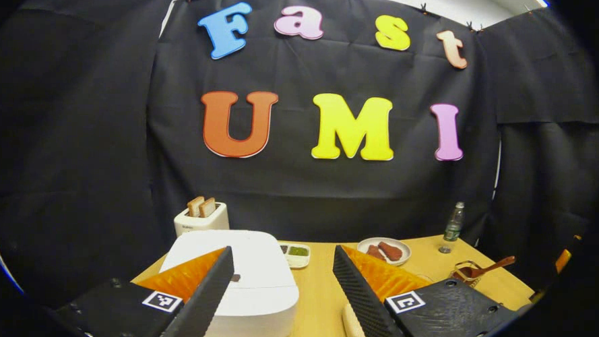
farther item, the spot at (393,15) vs the spot at (304,303):
the spot at (393,15)
3D distance between the spot at (304,303) and the spot at (405,170):
75.2cm
the spot at (432,143) ↔ the spot at (277,135) distance:
72.6cm
the spot at (405,170) camera depth:
89.9cm
point-to-point distance the spot at (133,219)–the spot at (466,123):
170.8cm
the spot at (277,135) depth (from camera):
88.4cm
depth offset the spot at (466,123) relative to the spot at (133,219):
11.6cm
camera depth of the spot at (432,143):
87.0cm
